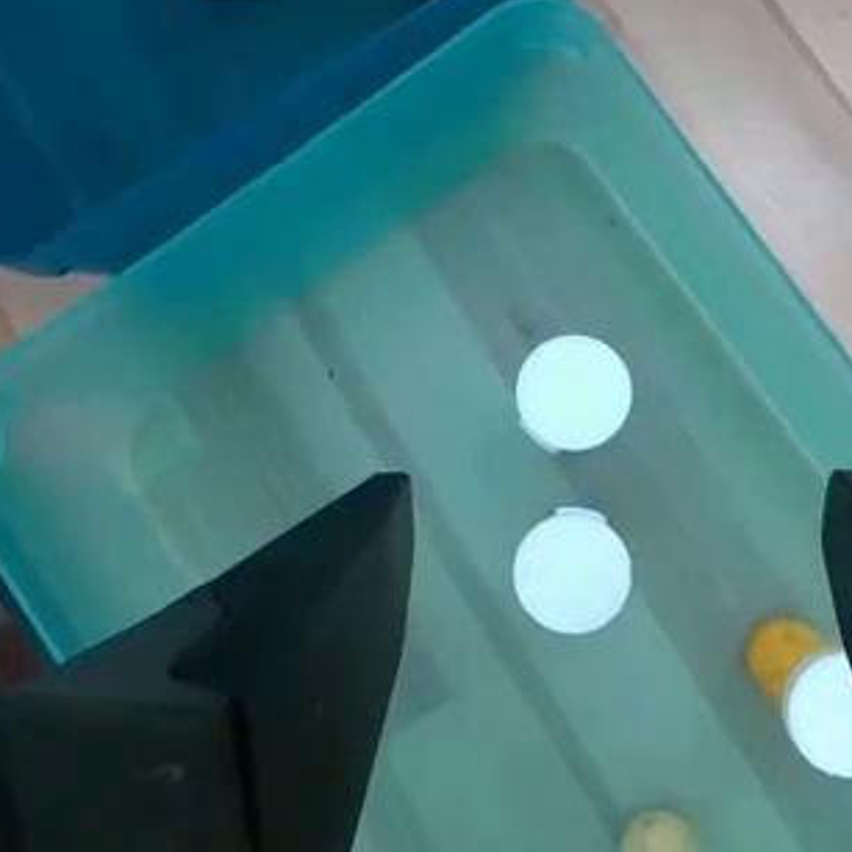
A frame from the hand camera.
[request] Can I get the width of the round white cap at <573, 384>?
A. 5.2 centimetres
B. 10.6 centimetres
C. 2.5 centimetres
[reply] C
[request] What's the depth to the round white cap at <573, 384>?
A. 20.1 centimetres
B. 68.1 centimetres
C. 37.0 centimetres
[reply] A
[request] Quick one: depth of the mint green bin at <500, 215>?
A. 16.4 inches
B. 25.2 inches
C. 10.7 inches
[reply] C
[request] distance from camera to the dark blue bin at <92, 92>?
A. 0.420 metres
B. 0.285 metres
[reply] B
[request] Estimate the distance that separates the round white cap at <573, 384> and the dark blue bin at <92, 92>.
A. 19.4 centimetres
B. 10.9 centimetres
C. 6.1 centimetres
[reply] A
